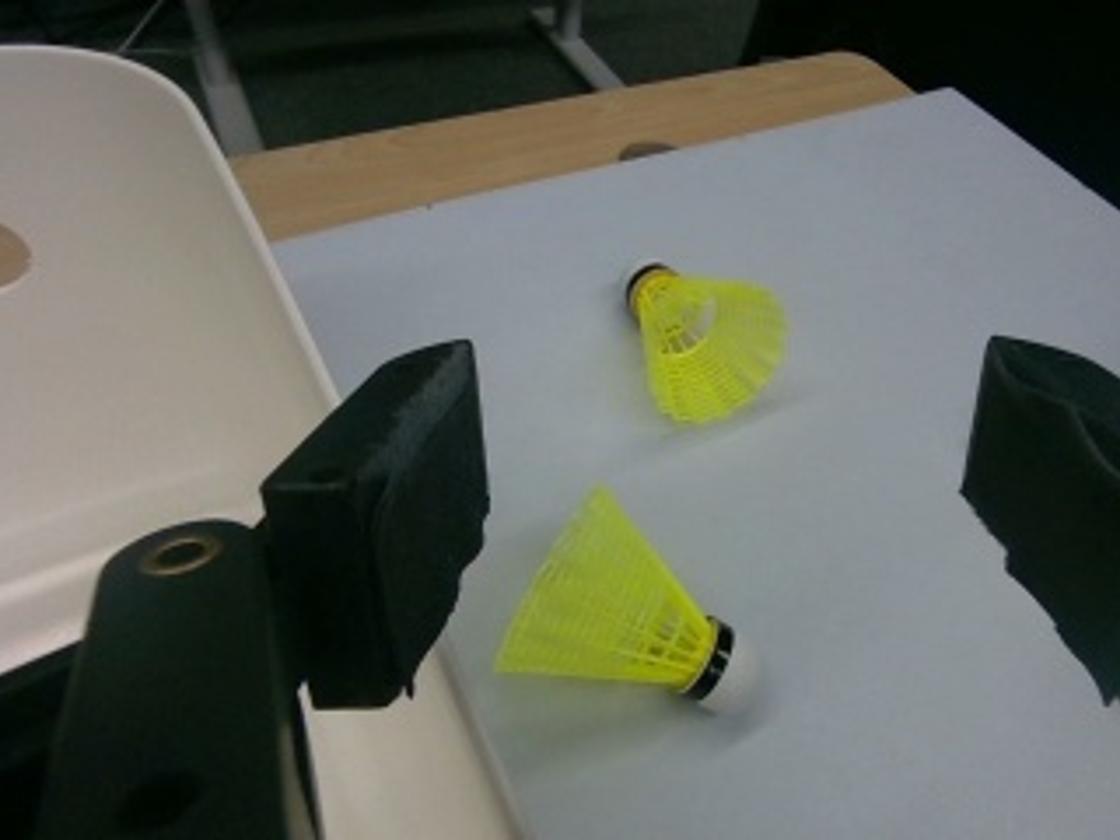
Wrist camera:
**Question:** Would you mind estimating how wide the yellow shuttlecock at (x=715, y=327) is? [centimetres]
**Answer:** 6.0 centimetres

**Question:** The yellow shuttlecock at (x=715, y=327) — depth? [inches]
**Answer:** It's roughly 13.0 inches from the lens.

